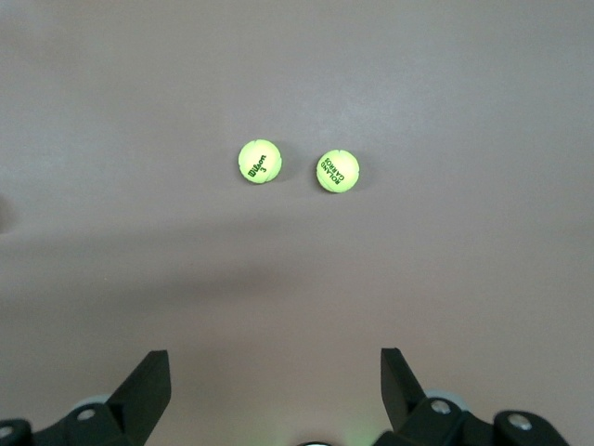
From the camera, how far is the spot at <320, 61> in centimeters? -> 58.3
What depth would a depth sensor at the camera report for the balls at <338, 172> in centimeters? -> 55.2
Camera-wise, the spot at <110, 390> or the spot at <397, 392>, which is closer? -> spot at <397, 392>
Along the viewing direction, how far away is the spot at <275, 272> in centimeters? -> 64.5
